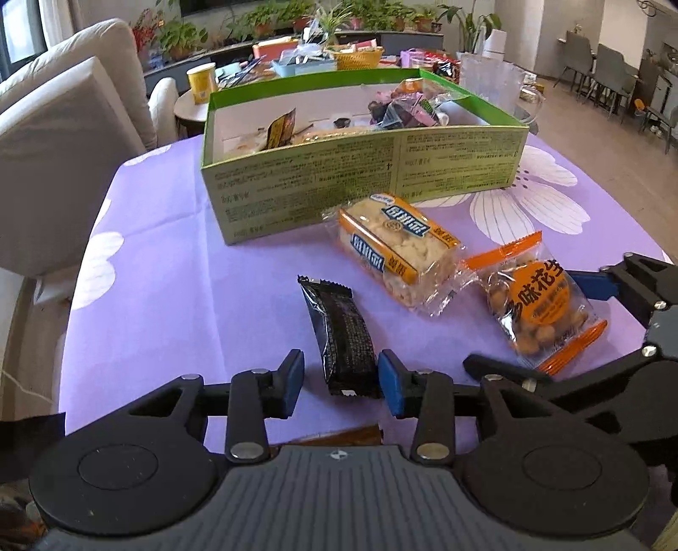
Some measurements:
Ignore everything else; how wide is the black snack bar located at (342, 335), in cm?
It measures about 2.6 cm.
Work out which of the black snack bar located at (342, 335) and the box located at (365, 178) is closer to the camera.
That's the black snack bar.
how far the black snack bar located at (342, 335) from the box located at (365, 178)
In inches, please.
Close to 5.0 in.
